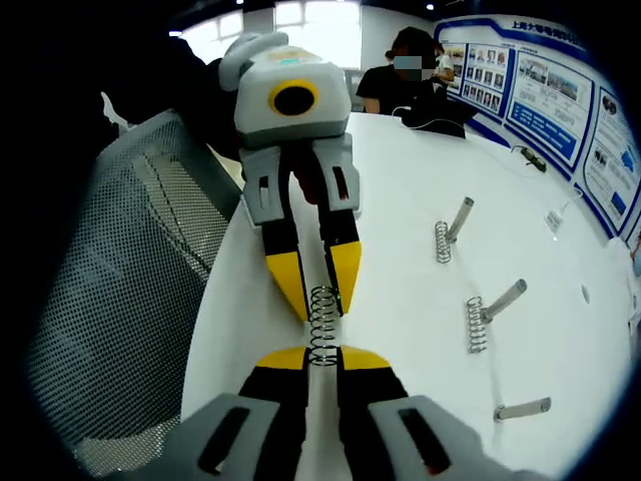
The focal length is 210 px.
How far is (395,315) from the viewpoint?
16.0 centimetres

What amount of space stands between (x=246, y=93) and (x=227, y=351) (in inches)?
6.91

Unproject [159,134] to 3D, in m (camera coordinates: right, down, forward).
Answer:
(-0.186, -0.129, 0.159)

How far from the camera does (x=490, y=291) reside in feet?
0.554

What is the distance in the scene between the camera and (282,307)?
0.544 ft

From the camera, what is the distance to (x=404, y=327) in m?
0.153

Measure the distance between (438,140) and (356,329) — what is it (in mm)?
535

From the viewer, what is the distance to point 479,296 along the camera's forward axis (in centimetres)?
16.6

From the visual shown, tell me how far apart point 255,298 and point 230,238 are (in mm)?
82

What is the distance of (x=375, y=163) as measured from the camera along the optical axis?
0.327 meters

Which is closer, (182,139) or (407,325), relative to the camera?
(407,325)

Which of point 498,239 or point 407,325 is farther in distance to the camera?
point 498,239

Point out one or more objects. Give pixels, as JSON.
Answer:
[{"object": "mesh chair", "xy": [120, 261]}, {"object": "spring", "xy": [321, 327]}]

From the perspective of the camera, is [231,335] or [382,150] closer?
[231,335]

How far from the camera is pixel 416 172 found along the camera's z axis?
0.315 m

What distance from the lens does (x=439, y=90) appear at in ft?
4.744

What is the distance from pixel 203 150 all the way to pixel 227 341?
223mm

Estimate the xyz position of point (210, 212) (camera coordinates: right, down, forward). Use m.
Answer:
(-0.145, -0.045, 0.240)
